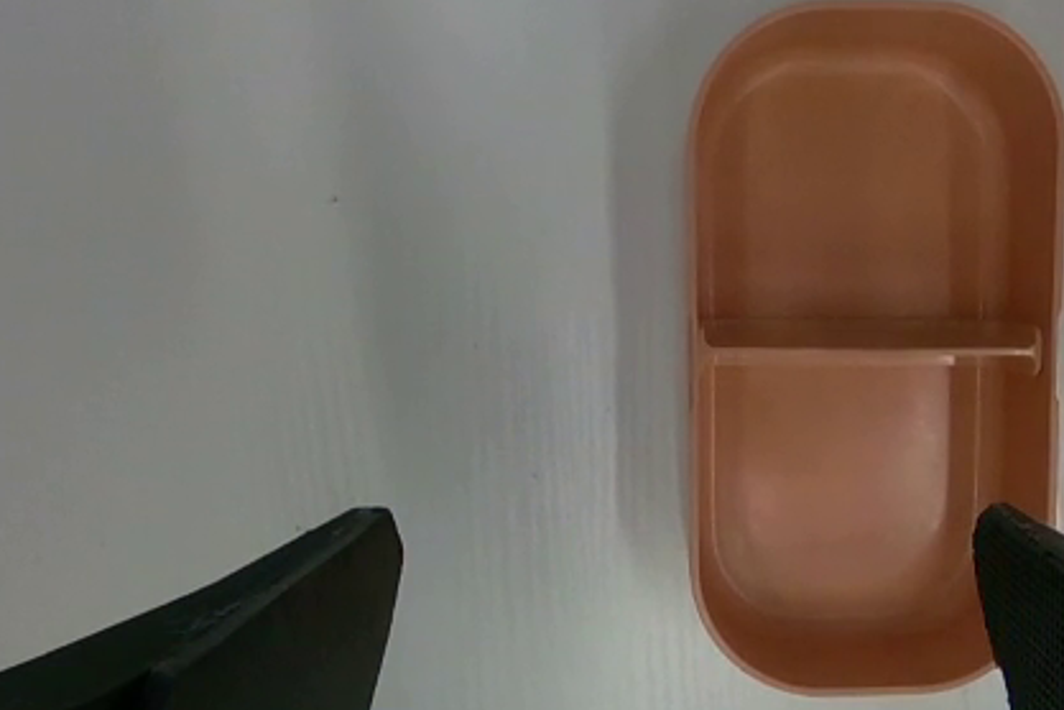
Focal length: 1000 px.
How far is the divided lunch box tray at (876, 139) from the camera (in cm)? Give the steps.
Real span ~ 19.3 cm
Edges: (876, 3), (876, 690)
Span in pixels = 690 - 3 = 687 px
Distance from the camera = focal length * real span / span in pixels = 1000 * 19.3 / 687 = 28.1 cm
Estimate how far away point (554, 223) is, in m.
0.304
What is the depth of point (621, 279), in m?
0.307
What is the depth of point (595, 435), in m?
0.311
